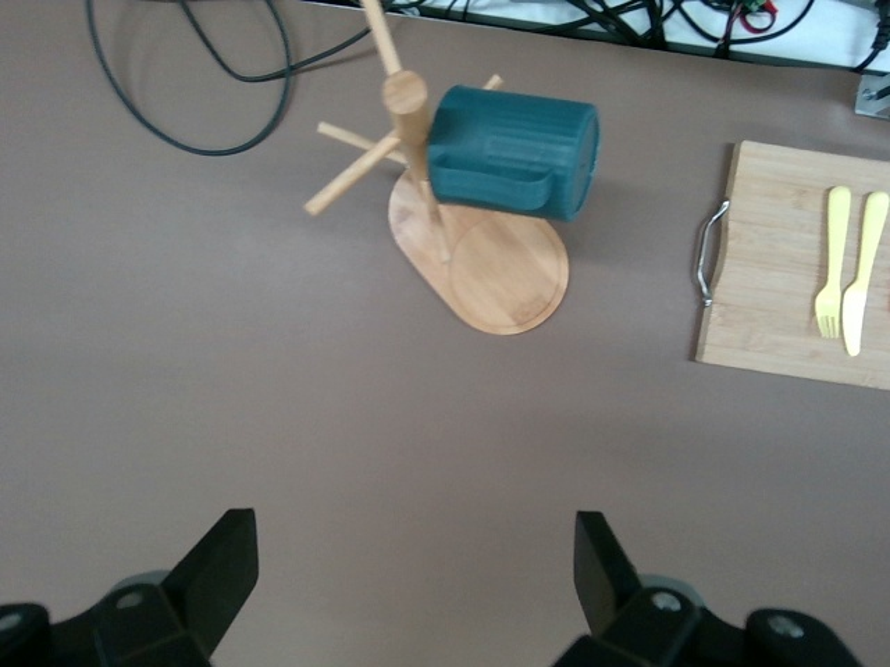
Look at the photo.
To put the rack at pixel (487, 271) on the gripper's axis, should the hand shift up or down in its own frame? up
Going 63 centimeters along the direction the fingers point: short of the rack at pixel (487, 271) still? No.
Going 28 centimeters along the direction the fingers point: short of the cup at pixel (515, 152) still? No.
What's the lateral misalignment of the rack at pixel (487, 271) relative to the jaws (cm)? right: 5.0
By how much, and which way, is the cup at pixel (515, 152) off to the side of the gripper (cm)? right: 5.1
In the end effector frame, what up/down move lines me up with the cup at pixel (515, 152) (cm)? up: 16.2
